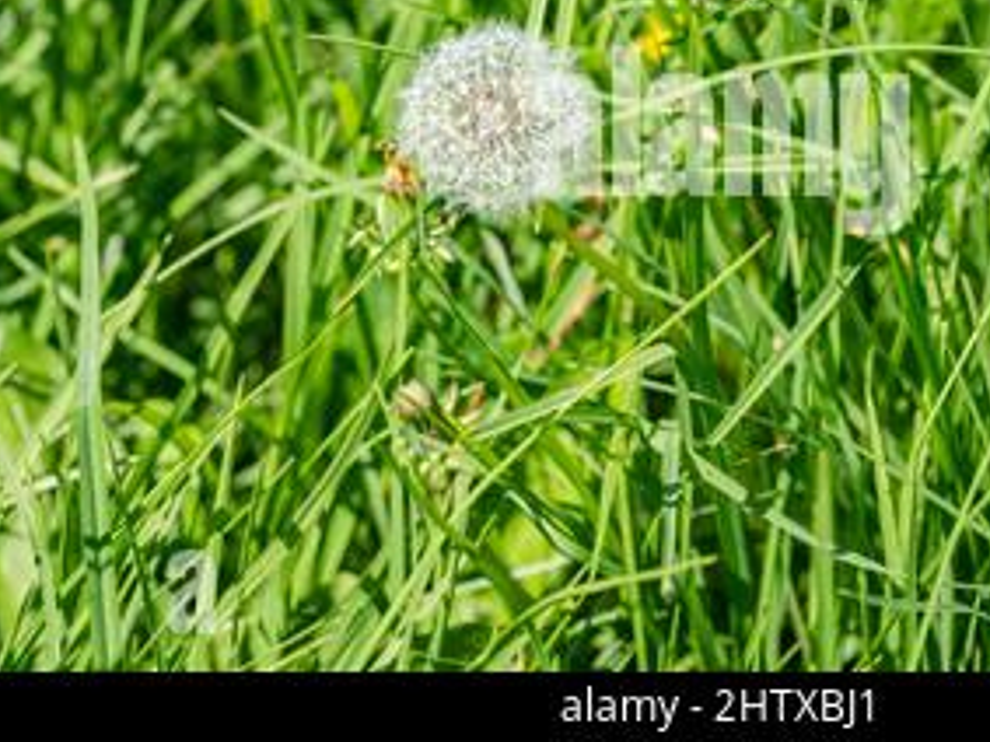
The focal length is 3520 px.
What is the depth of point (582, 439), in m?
0.798
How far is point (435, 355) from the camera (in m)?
0.820
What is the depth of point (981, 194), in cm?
83.0
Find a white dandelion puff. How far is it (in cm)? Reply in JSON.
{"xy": [498, 120], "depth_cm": 78.6}
